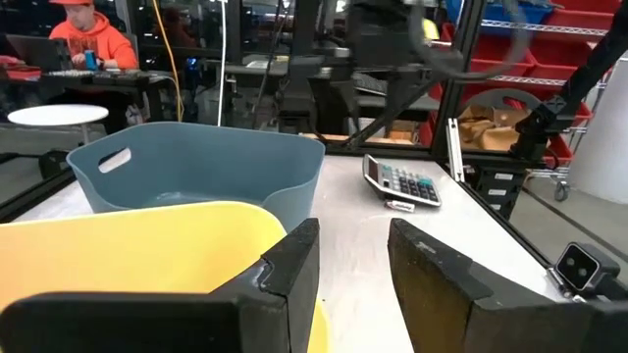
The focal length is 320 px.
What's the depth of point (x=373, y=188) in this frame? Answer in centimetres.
Its depth is about 57.9 centimetres.
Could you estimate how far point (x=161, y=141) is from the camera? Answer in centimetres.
Roughly 48.1 centimetres.
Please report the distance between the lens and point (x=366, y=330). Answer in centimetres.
Maybe 32.2 centimetres.
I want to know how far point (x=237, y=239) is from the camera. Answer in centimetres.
27.5 centimetres, roughly.
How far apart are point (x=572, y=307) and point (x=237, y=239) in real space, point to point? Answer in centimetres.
I'd say 26.1 centimetres.
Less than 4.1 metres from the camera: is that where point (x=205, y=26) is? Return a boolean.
true
